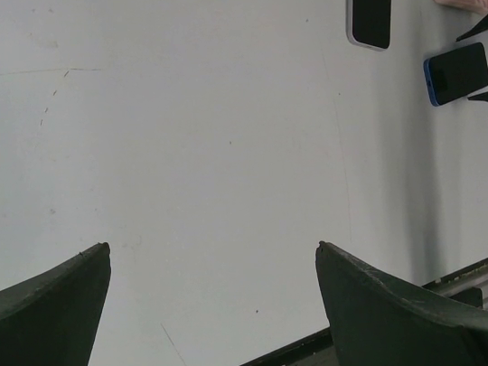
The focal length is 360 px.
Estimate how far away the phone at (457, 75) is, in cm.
53.6
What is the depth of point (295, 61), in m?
0.399
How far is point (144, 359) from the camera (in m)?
0.327
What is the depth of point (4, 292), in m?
0.091
